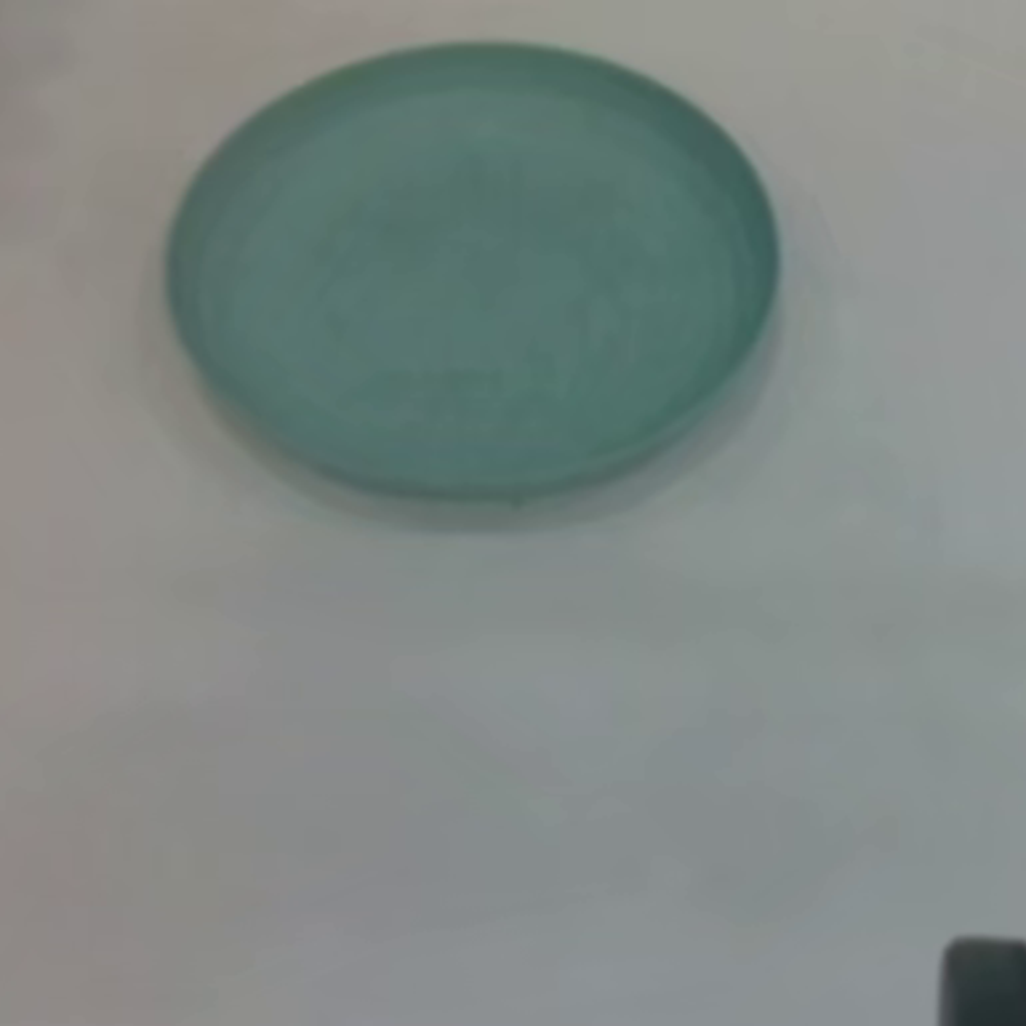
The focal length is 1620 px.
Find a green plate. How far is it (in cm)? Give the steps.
Pixel: (473, 267)
Opposite edges: (169, 271), (776, 271)
Apparent size = 776 − 169 = 607 px
True size ≈ 20.6 cm
Depth = focal length × true size ÷ apparent size = 1620 × 20.6 ÷ 607 = 55.0 cm
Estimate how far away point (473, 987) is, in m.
0.44
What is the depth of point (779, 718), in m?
0.49
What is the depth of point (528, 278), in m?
0.57
